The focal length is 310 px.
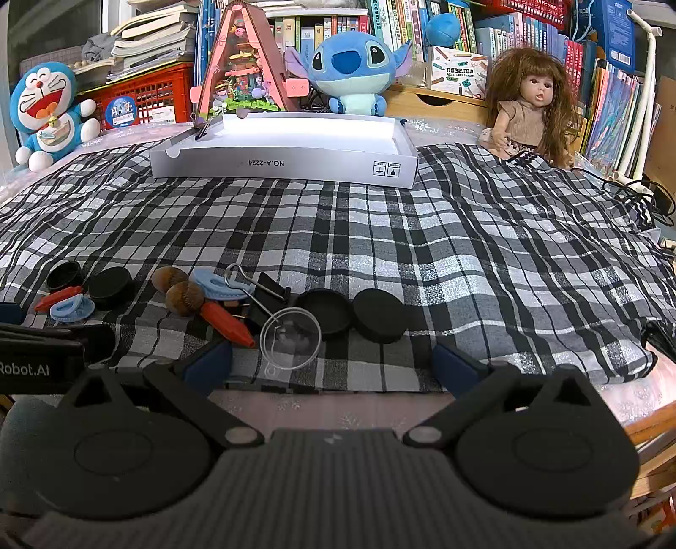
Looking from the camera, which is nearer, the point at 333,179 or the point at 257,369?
the point at 257,369

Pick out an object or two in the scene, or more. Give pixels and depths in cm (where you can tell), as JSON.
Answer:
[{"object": "clear plastic funnel", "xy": [290, 338]}, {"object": "black metal binder clip", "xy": [264, 292], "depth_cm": 17.0}]

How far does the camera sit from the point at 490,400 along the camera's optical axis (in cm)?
6.6

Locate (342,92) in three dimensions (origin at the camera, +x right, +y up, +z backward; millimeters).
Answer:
(15, 292, -467)

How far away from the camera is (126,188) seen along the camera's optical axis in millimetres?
304

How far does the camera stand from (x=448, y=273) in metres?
0.202

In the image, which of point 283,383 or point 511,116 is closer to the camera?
point 283,383

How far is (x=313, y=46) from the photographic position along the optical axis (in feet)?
1.778

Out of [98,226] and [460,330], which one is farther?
[98,226]

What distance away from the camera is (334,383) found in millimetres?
139

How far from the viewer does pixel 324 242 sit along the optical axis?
8.89 inches

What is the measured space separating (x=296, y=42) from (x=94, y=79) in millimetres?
485

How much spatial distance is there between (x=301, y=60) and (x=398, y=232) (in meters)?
0.439

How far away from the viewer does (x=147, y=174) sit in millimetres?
340

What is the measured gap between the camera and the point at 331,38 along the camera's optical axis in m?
0.425

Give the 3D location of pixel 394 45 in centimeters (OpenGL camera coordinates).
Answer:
(12.7, 46.7, -53.2)

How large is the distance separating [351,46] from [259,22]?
0.169 metres

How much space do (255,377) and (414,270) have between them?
129 millimetres
